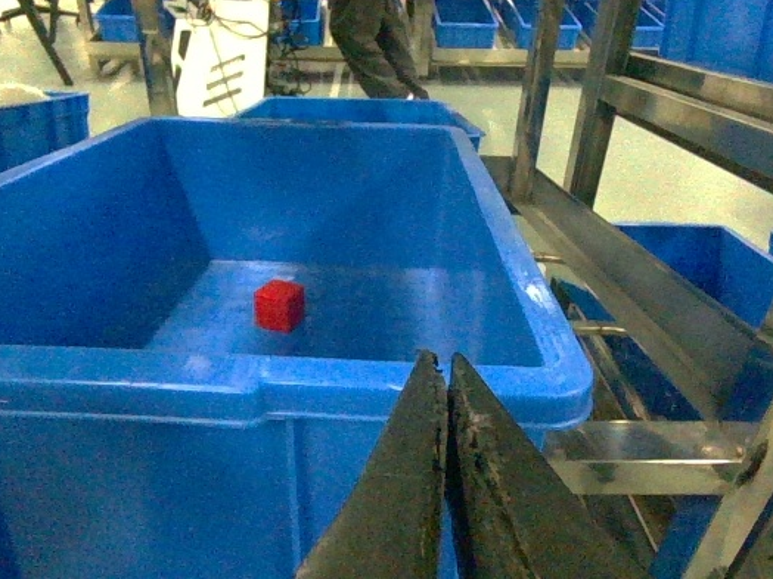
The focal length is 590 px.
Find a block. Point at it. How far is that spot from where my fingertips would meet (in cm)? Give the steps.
Where the fingertips would meet: pixel (439, 372), depth ≈ 10.1 cm
Block: pixel (279, 302), depth ≈ 54.4 cm
Forward = object depth - fingertip depth = 54.4 - 10.1 = 44.3 cm
Right of the fingertips ≈ -10.8 cm
Down from the fingertips ≈ 3.6 cm
Distance = √(forward² + right² + down²) = √(44.3² + (-10.8)² + 3.6²) = 45.7 cm
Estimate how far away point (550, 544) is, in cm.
6.2
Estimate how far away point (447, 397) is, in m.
0.086
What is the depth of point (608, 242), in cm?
76.6
